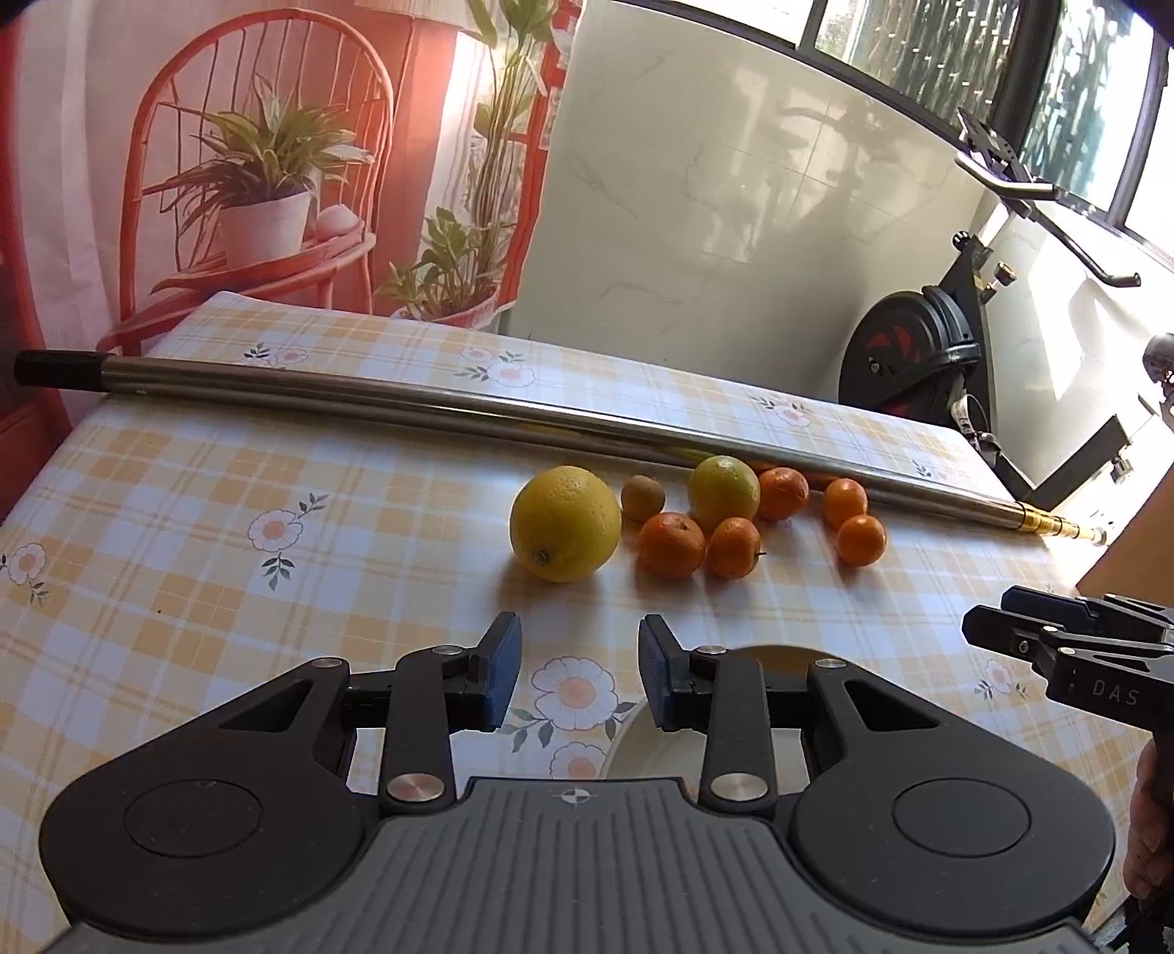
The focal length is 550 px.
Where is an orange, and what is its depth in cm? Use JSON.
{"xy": [670, 544], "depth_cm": 29.0}
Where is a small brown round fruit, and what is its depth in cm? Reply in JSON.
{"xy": [642, 498], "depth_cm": 32.3}
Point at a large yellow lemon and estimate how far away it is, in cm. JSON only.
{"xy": [564, 518], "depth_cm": 25.5}
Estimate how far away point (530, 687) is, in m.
0.237
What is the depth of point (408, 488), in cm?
31.2
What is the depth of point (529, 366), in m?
0.450
